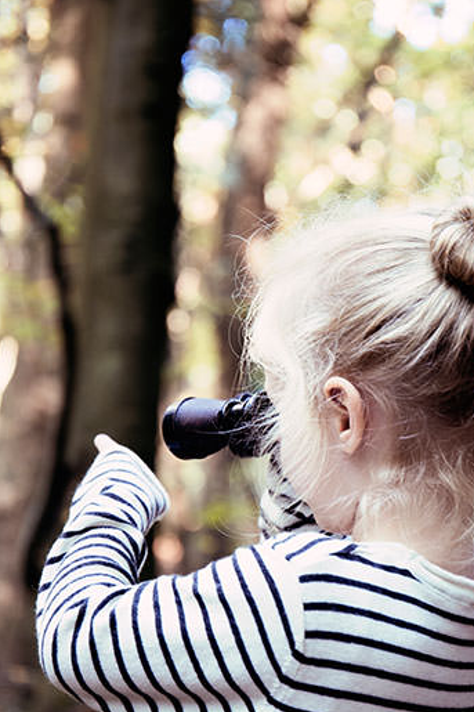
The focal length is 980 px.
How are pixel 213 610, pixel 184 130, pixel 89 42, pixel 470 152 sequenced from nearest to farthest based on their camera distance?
1. pixel 213 610
2. pixel 89 42
3. pixel 470 152
4. pixel 184 130

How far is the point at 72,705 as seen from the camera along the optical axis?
535 centimetres

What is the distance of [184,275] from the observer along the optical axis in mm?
14557

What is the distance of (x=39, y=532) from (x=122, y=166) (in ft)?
5.25

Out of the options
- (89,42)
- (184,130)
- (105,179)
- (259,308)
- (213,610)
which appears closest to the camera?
(213,610)

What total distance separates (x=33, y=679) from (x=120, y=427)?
7.07 feet

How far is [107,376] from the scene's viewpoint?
4029 mm

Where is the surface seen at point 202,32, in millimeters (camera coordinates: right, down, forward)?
(-269, -2522, 7814)

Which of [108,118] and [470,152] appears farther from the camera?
[470,152]

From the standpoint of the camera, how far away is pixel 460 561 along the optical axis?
1275 mm

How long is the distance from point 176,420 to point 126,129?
2.64 m

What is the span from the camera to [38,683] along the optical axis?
528 centimetres

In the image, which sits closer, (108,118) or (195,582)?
(195,582)

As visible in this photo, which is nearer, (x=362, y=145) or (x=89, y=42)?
(x=89, y=42)

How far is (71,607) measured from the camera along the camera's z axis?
1.25m

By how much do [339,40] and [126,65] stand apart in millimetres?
10051

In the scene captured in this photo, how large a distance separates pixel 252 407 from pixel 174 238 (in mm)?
2689

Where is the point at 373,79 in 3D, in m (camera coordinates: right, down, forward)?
(1.71, -3.45, 12.44)

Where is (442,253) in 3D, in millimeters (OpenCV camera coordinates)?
(262, -130, 1255)

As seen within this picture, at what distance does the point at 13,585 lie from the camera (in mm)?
6796

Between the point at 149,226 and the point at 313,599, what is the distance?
2.94m

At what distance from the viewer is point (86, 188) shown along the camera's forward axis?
410cm

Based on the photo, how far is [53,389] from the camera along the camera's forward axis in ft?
24.7
